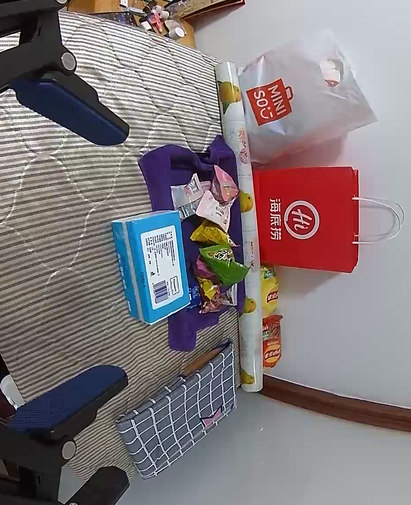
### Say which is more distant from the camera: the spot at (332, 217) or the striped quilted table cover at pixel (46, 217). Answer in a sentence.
Of the spot at (332, 217) and the striped quilted table cover at pixel (46, 217), the more distant from the viewpoint is the spot at (332, 217).

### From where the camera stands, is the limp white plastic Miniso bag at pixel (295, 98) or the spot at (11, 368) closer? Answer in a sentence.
Of the two, the limp white plastic Miniso bag at pixel (295, 98) and the spot at (11, 368), the one nearest the camera is the spot at (11, 368).

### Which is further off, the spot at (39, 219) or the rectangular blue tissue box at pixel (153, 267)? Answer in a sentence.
Of the spot at (39, 219) and the rectangular blue tissue box at pixel (153, 267), the one sitting further away is the rectangular blue tissue box at pixel (153, 267).

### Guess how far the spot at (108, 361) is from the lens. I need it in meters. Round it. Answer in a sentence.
From the lens, the spot at (108, 361) is about 0.39 m away.

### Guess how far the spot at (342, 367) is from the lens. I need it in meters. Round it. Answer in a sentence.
The z-distance from the camera to the spot at (342, 367) is 0.69 m.

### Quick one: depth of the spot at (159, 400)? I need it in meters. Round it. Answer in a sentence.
From the lens, the spot at (159, 400) is about 0.45 m away.

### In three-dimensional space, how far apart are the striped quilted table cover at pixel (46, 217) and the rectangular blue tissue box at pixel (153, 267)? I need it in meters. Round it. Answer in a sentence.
From the striped quilted table cover at pixel (46, 217) to the rectangular blue tissue box at pixel (153, 267) it is 0.16 m.

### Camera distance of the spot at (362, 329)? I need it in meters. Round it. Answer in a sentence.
The spot at (362, 329) lies at roughly 0.63 m from the camera.

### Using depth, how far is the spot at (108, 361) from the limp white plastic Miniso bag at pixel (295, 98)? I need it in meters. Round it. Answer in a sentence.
The vector from the spot at (108, 361) to the limp white plastic Miniso bag at pixel (295, 98) has a length of 0.60 m.

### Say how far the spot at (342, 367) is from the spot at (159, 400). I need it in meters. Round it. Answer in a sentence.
The spot at (159, 400) lies at a distance from the spot at (342, 367) of about 0.56 m.

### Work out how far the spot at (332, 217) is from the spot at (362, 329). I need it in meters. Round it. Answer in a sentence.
The straight-line distance between the spot at (332, 217) and the spot at (362, 329) is 0.35 m.

